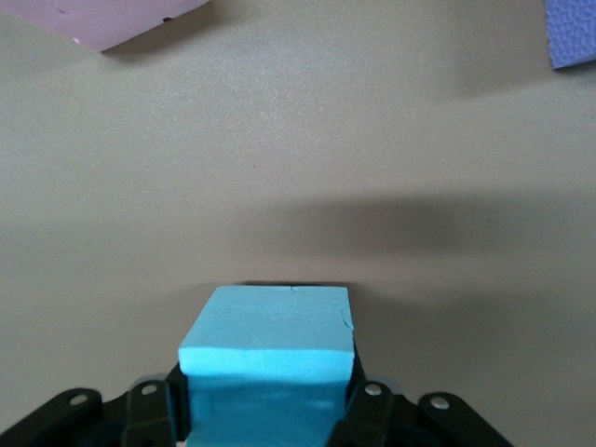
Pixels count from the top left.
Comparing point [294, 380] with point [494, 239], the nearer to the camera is point [294, 380].
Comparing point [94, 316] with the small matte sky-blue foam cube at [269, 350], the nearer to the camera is the small matte sky-blue foam cube at [269, 350].
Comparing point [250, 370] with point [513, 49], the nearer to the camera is point [250, 370].
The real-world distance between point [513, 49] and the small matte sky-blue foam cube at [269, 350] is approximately 172mm.
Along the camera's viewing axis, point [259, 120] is 186mm out.
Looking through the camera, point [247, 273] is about 200mm away.
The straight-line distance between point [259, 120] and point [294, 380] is 126mm.
